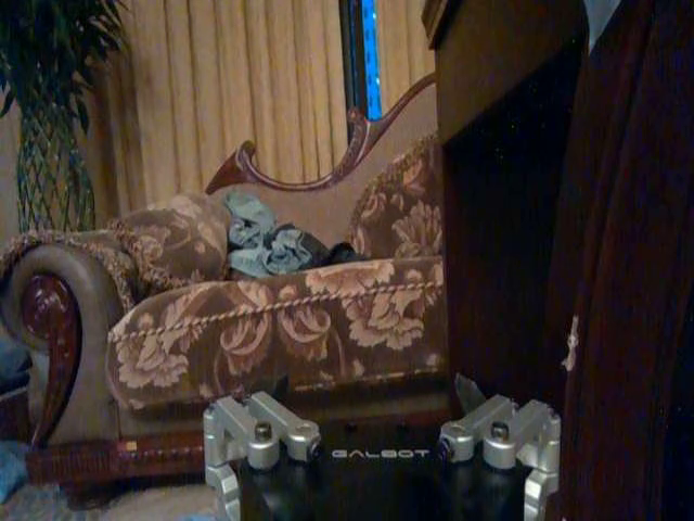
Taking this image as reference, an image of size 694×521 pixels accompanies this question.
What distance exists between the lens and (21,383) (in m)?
1.380

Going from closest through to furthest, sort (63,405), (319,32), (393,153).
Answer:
(63,405), (393,153), (319,32)

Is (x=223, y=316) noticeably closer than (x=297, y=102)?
Yes

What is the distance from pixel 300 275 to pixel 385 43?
1.749m

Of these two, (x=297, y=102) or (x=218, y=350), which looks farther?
(x=297, y=102)

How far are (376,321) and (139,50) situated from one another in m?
2.324

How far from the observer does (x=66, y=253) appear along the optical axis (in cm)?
96.4

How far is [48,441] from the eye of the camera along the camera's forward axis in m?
1.007

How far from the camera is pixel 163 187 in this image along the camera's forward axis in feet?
7.788

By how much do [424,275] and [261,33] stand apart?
75.89 inches

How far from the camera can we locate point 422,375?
2.849 ft

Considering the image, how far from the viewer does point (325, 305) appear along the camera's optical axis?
885 millimetres

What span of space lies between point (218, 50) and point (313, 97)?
26.21 inches

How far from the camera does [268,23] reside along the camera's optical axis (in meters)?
2.244

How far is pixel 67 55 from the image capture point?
1.818m

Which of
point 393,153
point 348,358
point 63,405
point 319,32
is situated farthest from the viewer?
point 319,32

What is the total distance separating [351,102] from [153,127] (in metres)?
1.335

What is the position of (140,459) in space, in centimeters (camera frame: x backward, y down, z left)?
(-99.7, 40.8, 60.2)

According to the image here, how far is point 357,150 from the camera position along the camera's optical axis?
5.970ft

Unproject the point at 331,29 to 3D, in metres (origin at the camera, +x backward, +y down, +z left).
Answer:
(-2.220, -1.133, 0.128)

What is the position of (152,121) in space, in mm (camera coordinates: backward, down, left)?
(-2333, -739, 1329)

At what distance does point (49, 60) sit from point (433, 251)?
2.075m

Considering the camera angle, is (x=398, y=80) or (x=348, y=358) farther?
(x=398, y=80)
